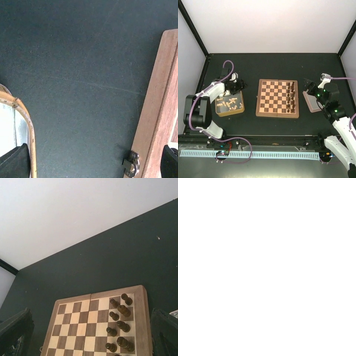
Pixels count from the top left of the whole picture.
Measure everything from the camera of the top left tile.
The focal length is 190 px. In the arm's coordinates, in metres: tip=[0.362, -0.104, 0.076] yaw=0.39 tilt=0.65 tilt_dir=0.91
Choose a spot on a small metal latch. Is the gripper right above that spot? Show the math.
Small metal latch: at (132, 164)
Spot straight below the gripper: (50, 123)
Gap right in the image: about 0.077 m
Gap up in the image: about -0.052 m
Image right, in the arm's axes = (cos(yaw), sin(yaw)) = (cos(0.39), sin(0.39)) = (0.925, 0.380)
Image up, in the arm's axes = (-sin(yaw), cos(yaw)) = (-0.380, 0.925)
Move = gap right * image right + gap up * image up = 0.077 * (0.925, 0.380) + (-0.052) * (-0.380, 0.925) = (0.091, -0.019) m
Goal = tip + move = (0.362, -0.104) + (0.091, -0.019) = (0.453, -0.123) m
Length of the move = sqrt(0.091^2 + (-0.019)^2) = 0.093 m
Lined up (within 0.02 m)? 0.093 >= 0.02, so no
